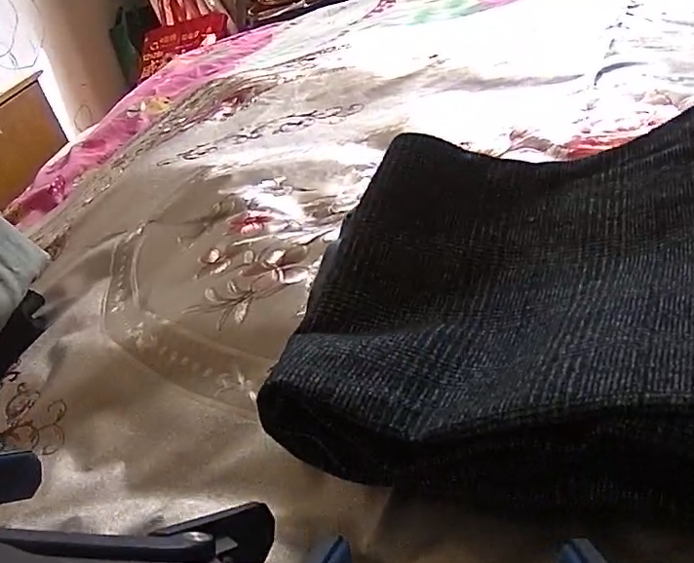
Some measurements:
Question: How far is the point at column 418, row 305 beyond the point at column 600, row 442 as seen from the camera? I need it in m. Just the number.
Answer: 0.104

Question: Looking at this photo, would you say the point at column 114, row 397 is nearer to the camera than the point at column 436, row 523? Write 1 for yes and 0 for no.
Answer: 0

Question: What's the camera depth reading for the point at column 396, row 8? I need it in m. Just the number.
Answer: 1.183

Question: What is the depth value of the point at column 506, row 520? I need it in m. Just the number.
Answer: 0.232

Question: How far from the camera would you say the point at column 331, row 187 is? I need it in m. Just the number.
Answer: 0.554

